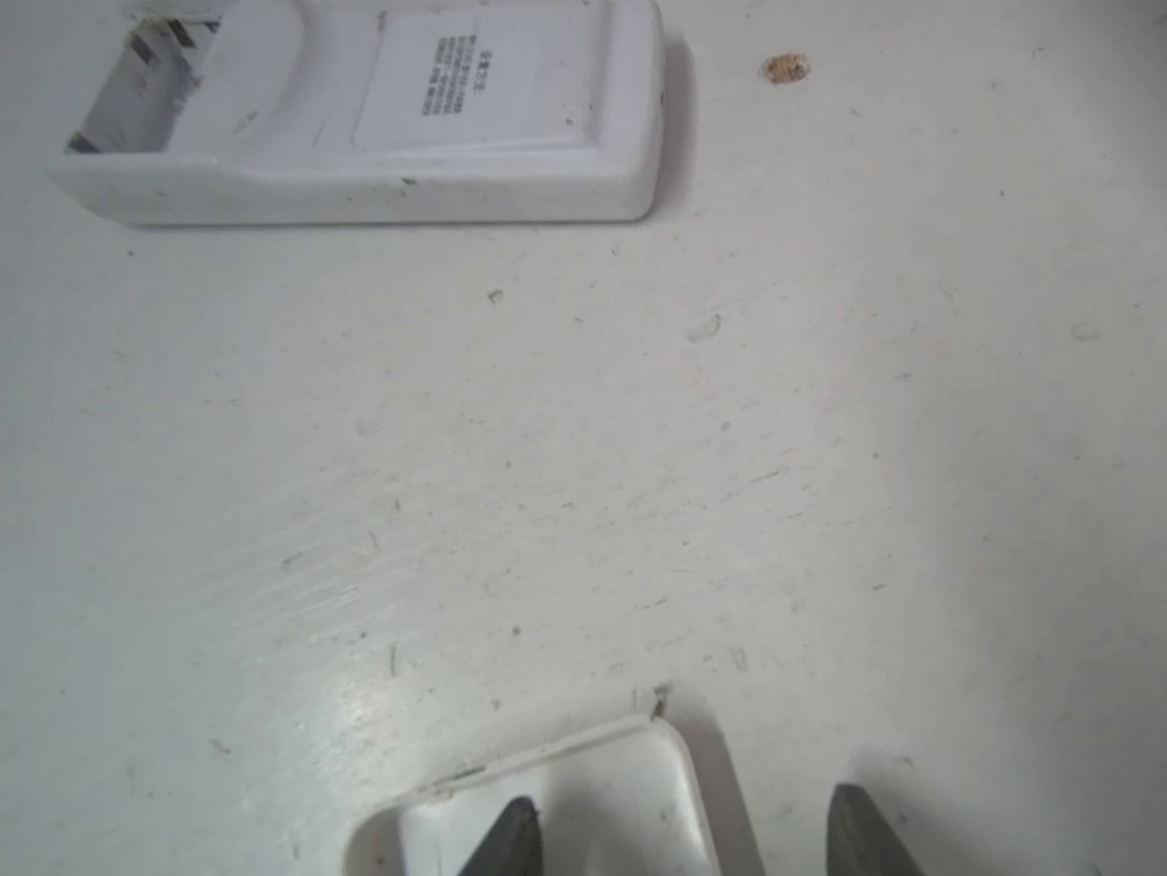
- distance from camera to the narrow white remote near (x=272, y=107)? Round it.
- 5 in.
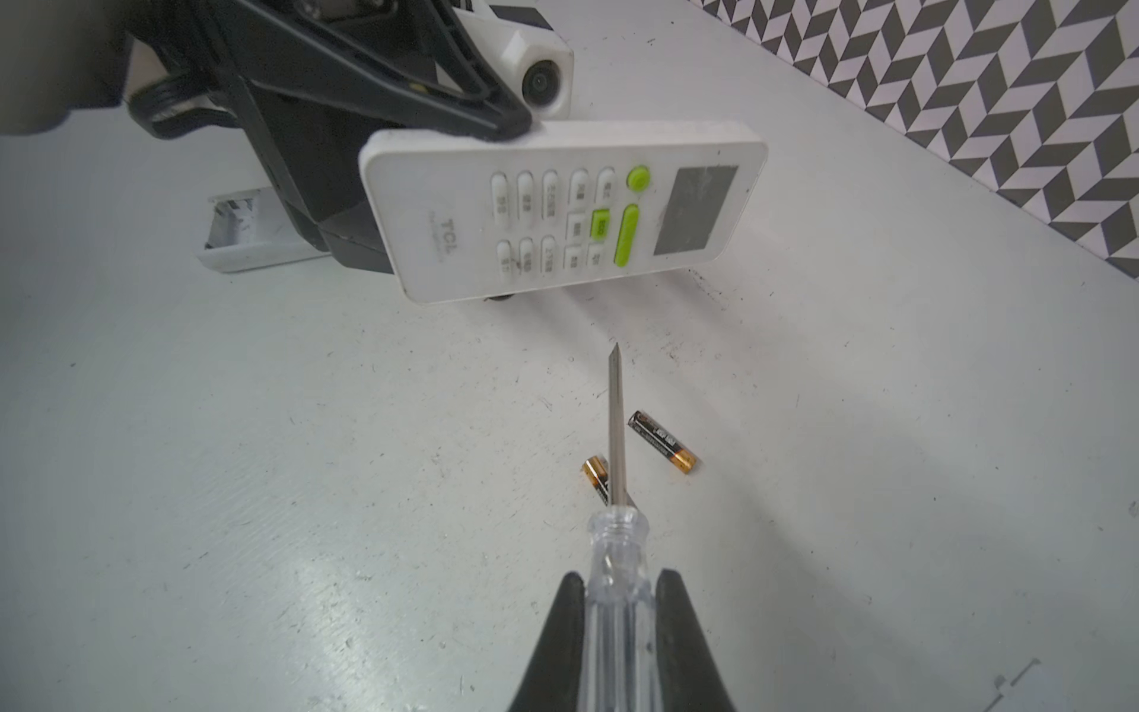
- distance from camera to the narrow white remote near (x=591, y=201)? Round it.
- 5 in.
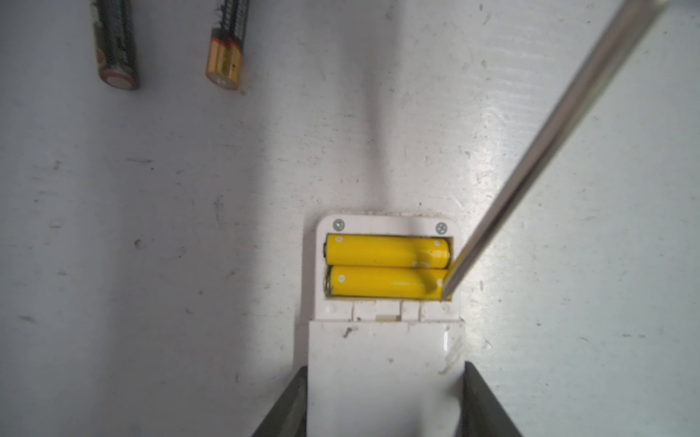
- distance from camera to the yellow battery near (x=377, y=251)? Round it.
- 3 in.
